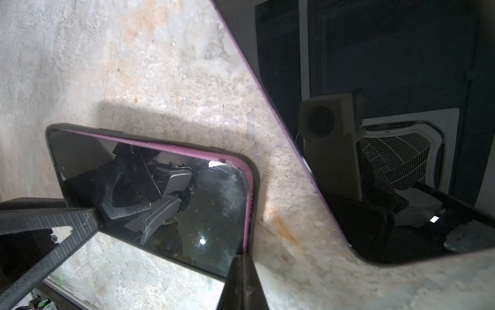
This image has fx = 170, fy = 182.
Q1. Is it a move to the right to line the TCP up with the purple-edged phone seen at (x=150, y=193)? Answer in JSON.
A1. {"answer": false}

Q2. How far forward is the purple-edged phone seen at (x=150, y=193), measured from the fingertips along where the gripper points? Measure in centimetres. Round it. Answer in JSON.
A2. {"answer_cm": 3}

